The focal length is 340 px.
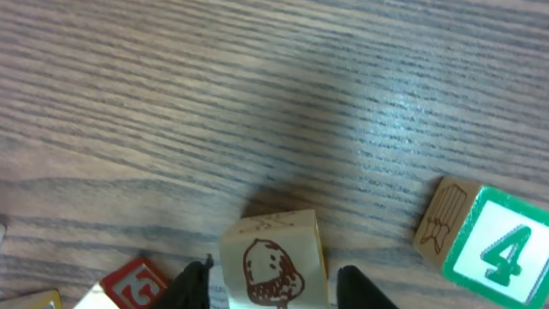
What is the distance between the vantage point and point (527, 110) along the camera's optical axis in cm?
11.9

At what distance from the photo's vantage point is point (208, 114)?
13.5 centimetres

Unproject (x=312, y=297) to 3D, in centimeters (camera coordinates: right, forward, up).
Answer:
(1.1, 10.0, -4.3)

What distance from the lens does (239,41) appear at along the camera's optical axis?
0.132 meters

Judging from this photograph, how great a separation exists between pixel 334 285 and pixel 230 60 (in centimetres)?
9.7

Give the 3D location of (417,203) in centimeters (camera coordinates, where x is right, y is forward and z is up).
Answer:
(5.4, 12.5, -1.8)

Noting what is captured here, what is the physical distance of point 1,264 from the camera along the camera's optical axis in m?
0.149

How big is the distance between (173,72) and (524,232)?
13.1 cm

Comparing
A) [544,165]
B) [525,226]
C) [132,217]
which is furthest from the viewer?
[132,217]

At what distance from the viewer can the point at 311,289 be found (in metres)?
0.100

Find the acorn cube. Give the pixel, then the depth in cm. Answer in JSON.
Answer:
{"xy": [268, 263], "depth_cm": 10.1}

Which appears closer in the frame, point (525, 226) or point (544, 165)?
point (525, 226)

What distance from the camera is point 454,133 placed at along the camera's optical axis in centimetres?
12.3

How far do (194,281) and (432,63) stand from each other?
0.109 metres

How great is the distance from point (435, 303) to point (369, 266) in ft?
0.091

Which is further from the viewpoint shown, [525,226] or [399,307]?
[399,307]

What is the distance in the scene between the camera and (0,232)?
14.6 centimetres

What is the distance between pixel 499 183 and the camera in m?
0.121

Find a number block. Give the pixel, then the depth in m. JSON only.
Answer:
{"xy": [499, 250], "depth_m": 0.093}
